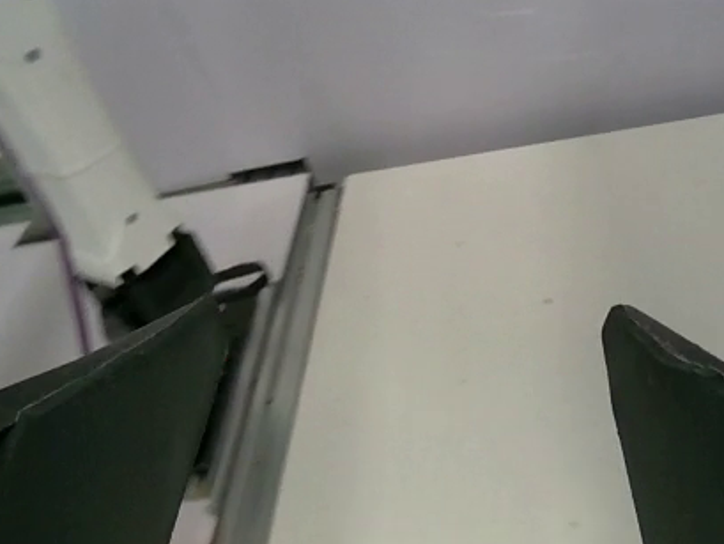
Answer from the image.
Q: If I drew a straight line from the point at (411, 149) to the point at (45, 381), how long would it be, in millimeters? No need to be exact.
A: 739 mm.
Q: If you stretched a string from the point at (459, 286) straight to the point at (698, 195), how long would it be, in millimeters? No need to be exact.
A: 243 mm.
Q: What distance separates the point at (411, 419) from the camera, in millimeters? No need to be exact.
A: 526 mm.
